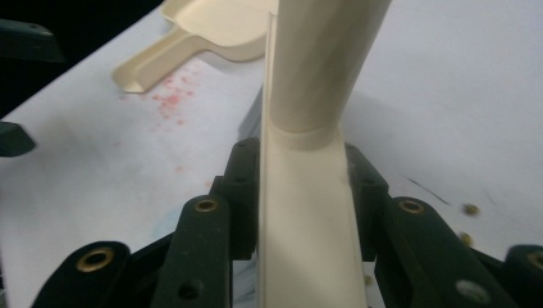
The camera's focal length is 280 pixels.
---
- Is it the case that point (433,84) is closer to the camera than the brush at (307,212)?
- No
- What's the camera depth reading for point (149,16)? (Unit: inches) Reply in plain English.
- Roughly 13.9 inches.
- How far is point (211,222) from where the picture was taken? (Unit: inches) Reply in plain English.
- The camera is 2.6 inches from point (211,222).
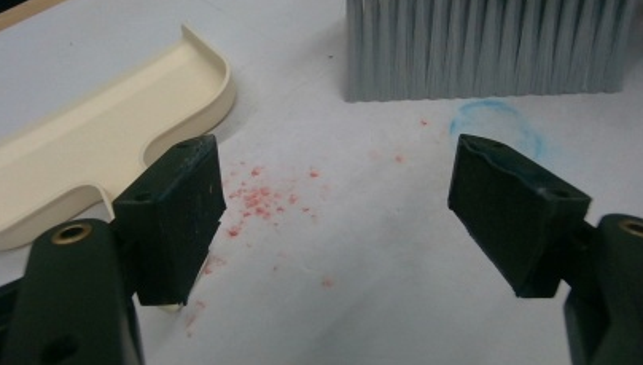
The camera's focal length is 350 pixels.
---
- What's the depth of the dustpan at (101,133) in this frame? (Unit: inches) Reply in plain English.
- I'd say 8.7 inches.
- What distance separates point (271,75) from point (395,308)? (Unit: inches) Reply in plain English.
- It comes to 6.5 inches.
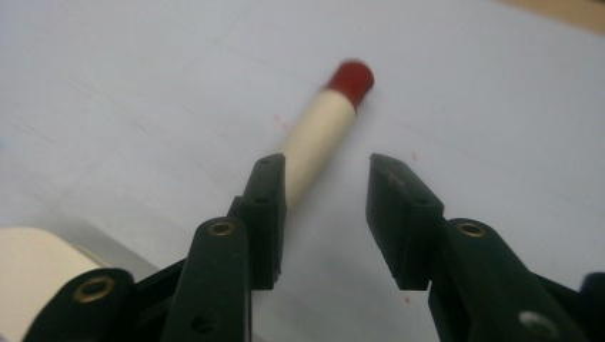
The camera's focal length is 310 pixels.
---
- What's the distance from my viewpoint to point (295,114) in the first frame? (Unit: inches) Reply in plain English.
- Roughly 3.4 inches.
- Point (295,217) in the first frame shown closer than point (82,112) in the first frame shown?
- Yes
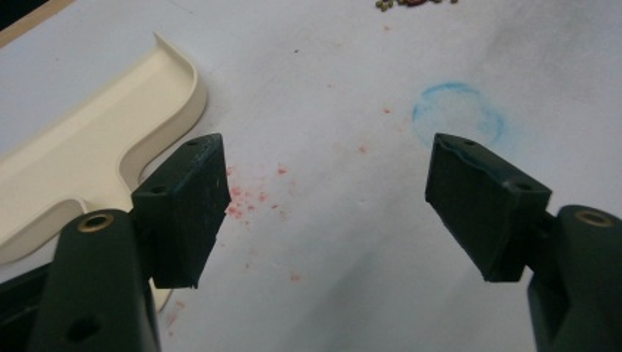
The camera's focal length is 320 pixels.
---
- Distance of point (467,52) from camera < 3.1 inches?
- No
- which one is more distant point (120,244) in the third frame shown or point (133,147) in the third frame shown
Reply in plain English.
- That would be point (133,147) in the third frame shown.
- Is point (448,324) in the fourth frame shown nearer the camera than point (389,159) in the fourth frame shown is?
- Yes
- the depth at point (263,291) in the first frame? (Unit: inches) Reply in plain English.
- Close to 2.7 inches.
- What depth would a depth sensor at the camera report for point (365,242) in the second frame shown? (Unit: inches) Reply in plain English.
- Somewhere near 6.3 inches.
